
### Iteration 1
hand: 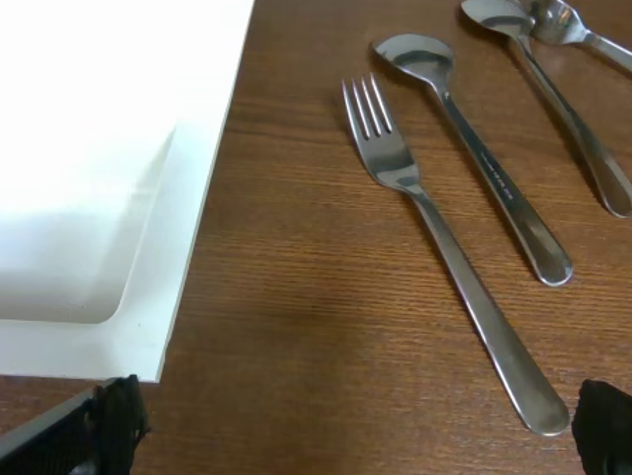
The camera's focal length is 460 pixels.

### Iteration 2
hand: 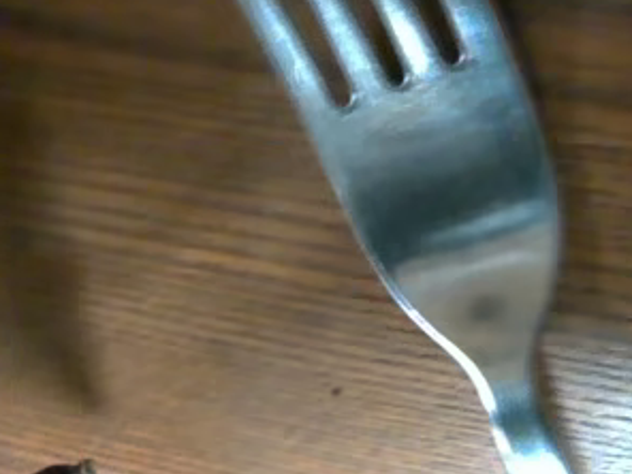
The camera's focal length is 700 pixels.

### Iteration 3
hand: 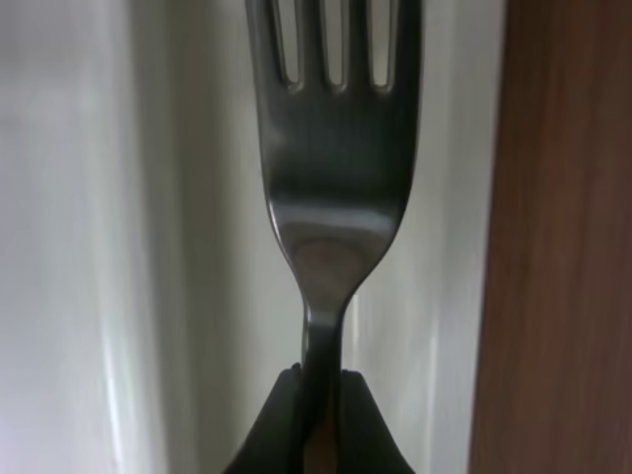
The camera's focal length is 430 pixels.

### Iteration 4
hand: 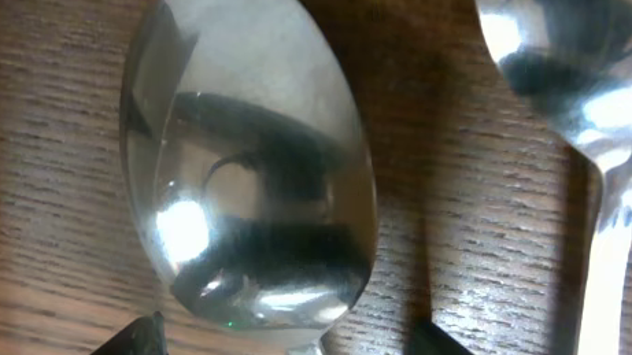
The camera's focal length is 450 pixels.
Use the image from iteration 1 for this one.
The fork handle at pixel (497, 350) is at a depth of 19 centimeters.
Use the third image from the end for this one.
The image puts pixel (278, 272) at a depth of 10 centimeters.
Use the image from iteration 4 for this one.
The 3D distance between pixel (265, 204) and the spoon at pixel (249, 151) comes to 1 centimeter.
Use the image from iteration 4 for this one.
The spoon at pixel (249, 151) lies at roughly 7 centimeters from the camera.
